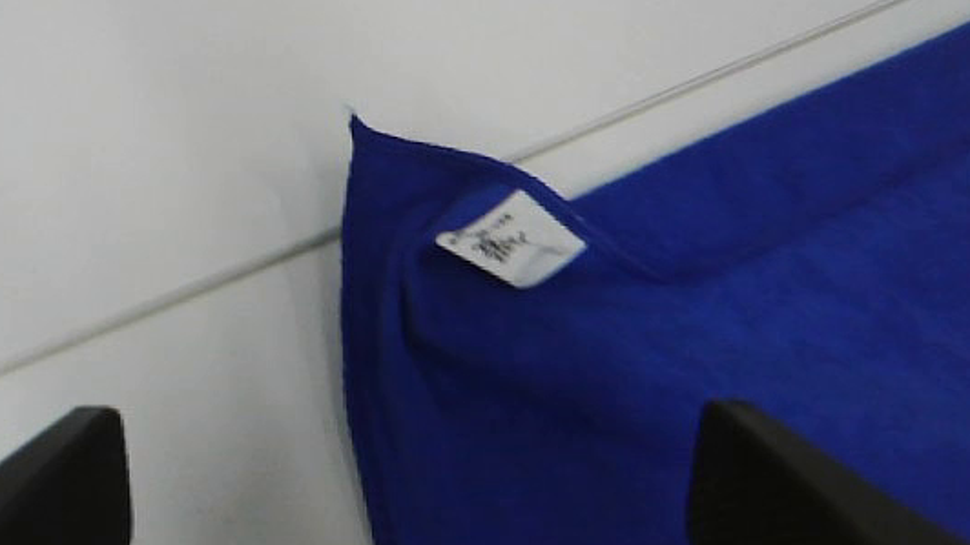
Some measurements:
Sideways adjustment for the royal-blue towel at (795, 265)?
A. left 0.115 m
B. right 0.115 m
B.
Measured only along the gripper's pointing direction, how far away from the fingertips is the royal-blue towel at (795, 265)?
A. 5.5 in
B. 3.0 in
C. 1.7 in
A.
